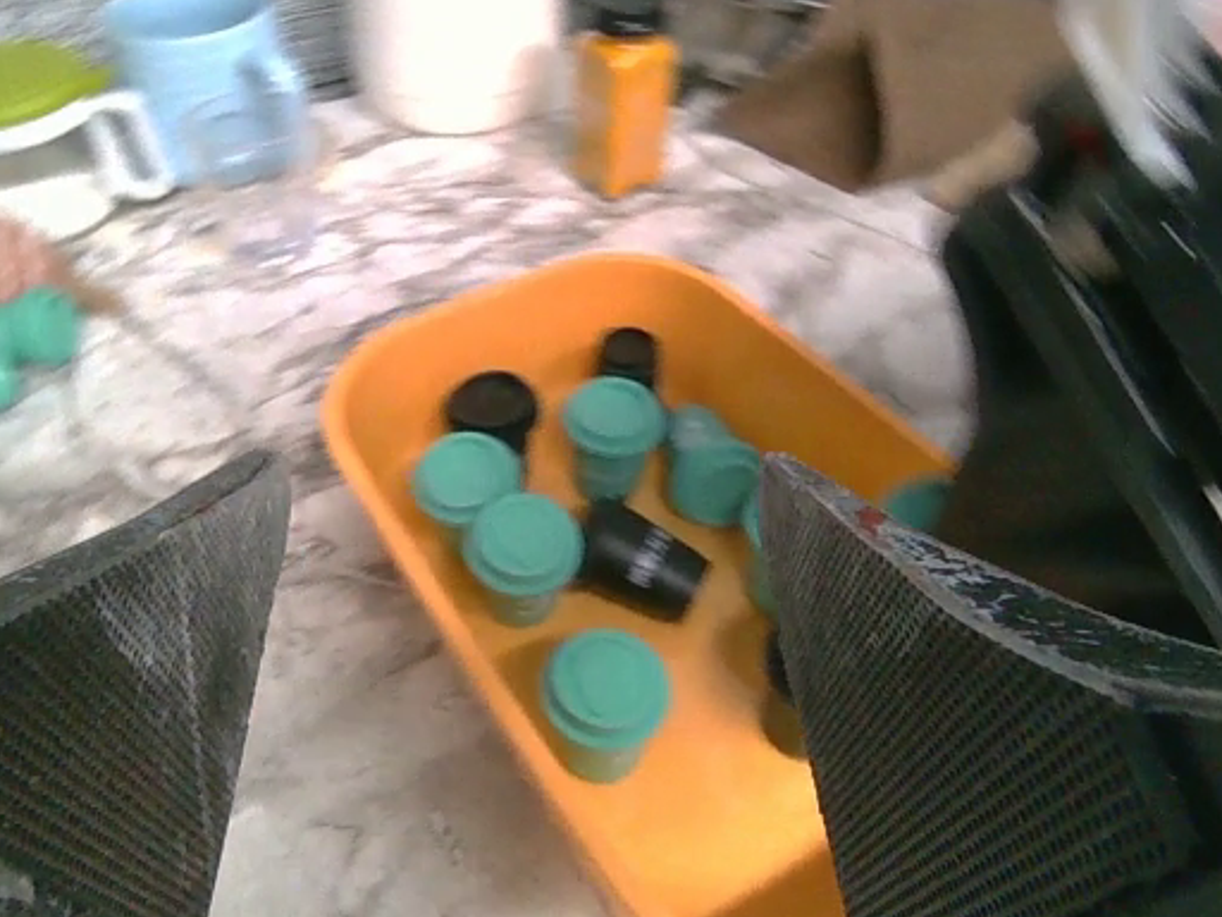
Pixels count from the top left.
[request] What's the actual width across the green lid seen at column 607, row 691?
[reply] 3.6 centimetres
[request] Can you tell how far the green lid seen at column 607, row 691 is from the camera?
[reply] 25.9 centimetres
